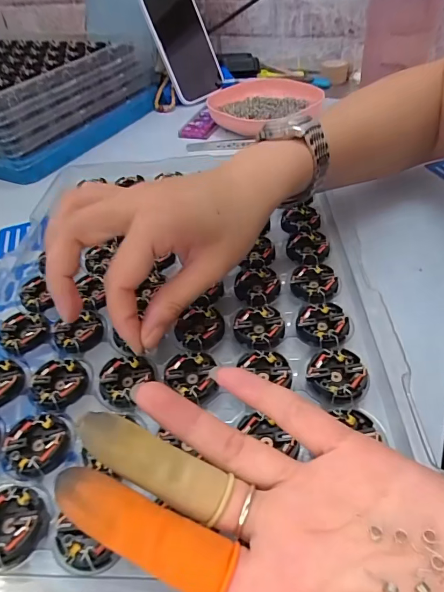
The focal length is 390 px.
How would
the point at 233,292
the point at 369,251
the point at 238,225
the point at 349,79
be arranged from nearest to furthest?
1. the point at 238,225
2. the point at 233,292
3. the point at 369,251
4. the point at 349,79

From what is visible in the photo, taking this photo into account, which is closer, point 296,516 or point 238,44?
point 296,516

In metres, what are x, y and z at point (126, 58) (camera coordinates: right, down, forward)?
(-0.129, -0.320, 0.524)

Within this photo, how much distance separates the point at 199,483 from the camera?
14.5cm

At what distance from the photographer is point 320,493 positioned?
14.1 centimetres

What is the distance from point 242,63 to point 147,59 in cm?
15.4

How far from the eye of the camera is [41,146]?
0.446 m

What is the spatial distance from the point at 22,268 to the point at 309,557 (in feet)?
0.999

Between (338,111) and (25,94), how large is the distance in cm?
33.7

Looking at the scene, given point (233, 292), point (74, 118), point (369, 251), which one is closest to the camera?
point (233, 292)

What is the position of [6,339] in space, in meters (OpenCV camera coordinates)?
(-0.143, 0.029, 0.257)

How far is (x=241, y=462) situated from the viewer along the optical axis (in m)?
0.153

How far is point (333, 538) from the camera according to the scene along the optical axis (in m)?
0.131

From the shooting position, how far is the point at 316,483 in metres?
0.144

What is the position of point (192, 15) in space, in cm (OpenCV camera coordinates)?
(-4.5, -42.9, 59.8)

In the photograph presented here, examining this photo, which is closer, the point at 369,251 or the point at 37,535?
the point at 37,535

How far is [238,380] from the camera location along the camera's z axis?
6.60 inches

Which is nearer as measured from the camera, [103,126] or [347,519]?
[347,519]

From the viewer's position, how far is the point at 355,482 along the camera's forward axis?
0.143 metres

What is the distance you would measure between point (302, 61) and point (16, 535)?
68.4 cm

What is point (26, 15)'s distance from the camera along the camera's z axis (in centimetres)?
78.7

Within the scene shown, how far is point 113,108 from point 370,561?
55.4 cm
